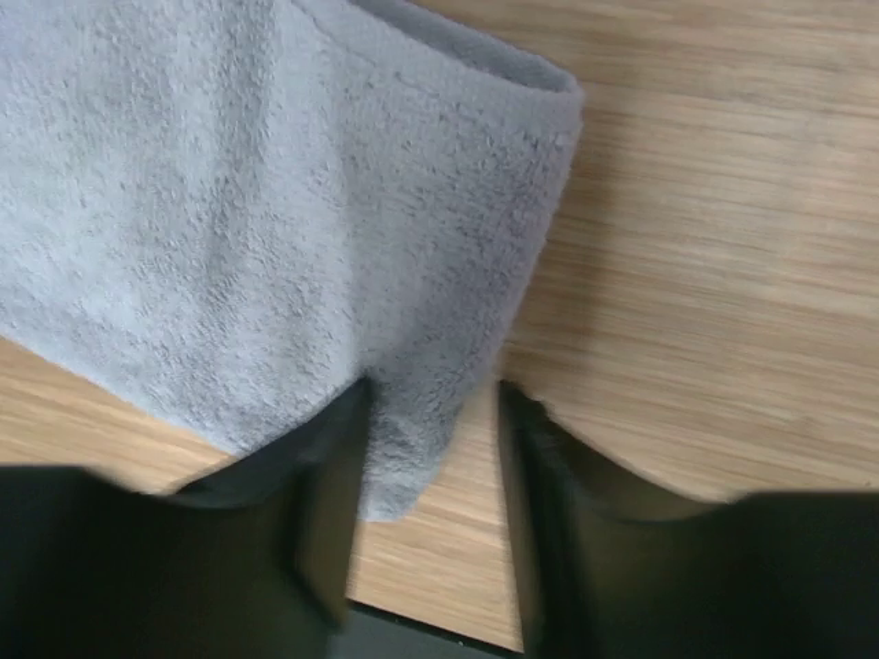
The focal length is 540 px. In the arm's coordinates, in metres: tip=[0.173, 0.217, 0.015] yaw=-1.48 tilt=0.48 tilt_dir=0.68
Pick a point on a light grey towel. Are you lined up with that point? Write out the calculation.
Light grey towel: at (269, 202)
Going straight down, the gripper lands at: (431, 393)
Error right in the image ≈ -0.041 m
Error up in the image ≈ 0.051 m
Image right, in the arm's axes = (cos(yaw), sin(yaw)) = (cos(-1.48), sin(-1.48)) = (0.091, -0.996)
Image up, in the arm's axes = (-sin(yaw), cos(yaw)) = (0.996, 0.091)
Move = error right * image right + error up * image up = -0.041 * (0.091, -0.996) + 0.051 * (0.996, 0.091) = (0.047, 0.045) m
Target = tip + move = (0.173, 0.217) + (0.047, 0.045) = (0.220, 0.262) m
Distance to move = sqrt(0.047^2 + 0.045^2) = 0.065 m
Lined up (within 0.02 m)? 0.065 >= 0.02, so no
